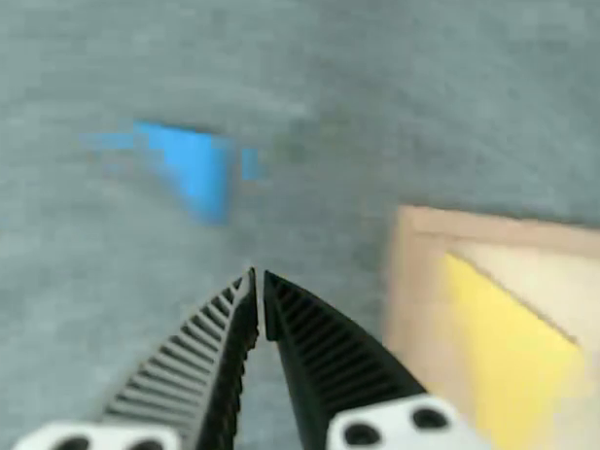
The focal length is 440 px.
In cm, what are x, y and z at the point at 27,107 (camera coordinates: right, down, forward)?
(-10.8, -4.6, 17.5)

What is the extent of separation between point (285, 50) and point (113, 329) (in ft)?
0.433

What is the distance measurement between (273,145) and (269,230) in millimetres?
35

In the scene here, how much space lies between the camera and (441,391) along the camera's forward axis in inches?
6.96

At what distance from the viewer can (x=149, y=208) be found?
176mm

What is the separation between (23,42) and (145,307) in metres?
0.117

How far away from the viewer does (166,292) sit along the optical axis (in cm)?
17.5

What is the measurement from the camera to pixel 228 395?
0.292 ft

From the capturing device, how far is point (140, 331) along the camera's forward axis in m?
0.173

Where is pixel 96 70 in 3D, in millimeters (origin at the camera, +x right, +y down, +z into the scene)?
(-81, -62, 178)

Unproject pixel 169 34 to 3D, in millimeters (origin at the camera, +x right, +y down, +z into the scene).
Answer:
(-53, -78, 180)

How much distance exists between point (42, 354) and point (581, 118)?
0.238 m

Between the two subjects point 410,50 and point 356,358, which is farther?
point 410,50

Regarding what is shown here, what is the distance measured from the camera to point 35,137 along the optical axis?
174 millimetres

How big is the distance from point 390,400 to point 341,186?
11.2 cm

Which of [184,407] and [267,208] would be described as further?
[267,208]

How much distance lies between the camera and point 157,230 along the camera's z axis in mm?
176

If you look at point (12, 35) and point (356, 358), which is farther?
point (12, 35)

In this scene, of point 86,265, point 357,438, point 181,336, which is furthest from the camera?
point 86,265

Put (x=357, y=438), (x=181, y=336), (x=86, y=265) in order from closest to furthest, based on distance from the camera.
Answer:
(x=357, y=438) → (x=181, y=336) → (x=86, y=265)

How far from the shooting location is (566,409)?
0.586 ft

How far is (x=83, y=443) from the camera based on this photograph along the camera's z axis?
71 mm

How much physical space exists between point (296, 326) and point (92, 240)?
108mm
